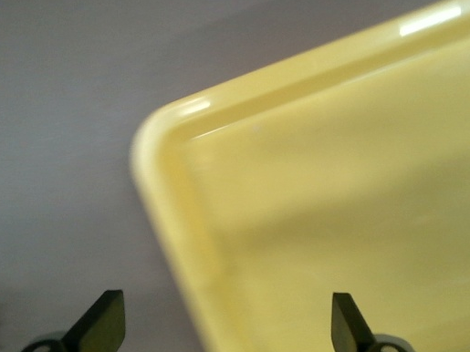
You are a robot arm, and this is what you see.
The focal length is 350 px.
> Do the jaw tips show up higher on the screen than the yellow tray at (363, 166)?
No.
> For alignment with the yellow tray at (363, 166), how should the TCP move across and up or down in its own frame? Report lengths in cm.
The gripper should go 8.6 cm right and 5.4 cm up.
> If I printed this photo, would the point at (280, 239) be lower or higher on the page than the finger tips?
In the photo, the point at (280, 239) appears higher than the finger tips.
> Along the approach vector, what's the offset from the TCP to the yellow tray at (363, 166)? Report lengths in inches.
Estimated 3.3 in.
